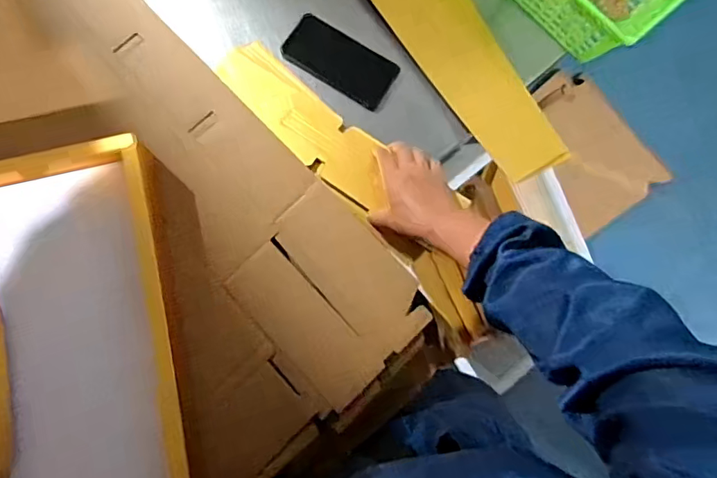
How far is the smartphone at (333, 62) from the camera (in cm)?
70.3
